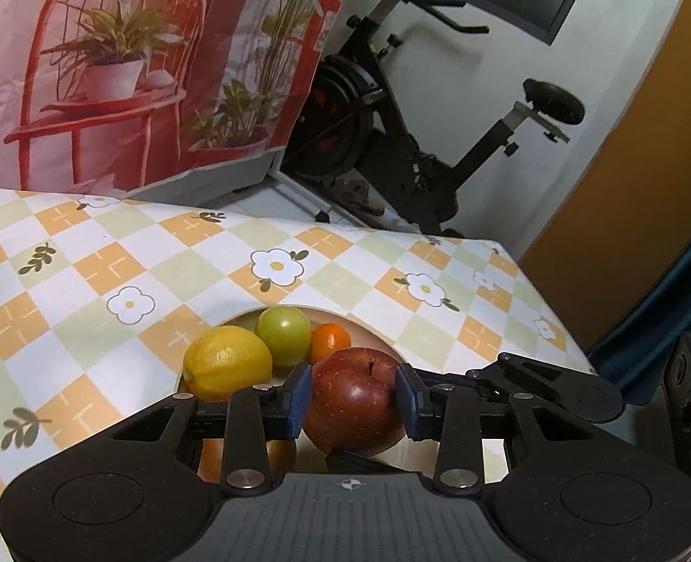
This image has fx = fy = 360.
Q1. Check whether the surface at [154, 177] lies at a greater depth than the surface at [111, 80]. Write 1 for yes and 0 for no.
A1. 1

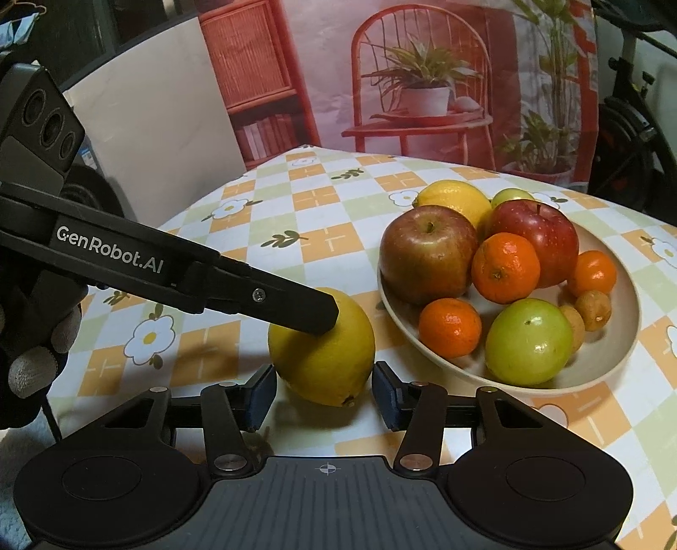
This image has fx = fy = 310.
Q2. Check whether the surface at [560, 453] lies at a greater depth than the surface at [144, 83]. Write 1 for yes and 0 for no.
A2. 0

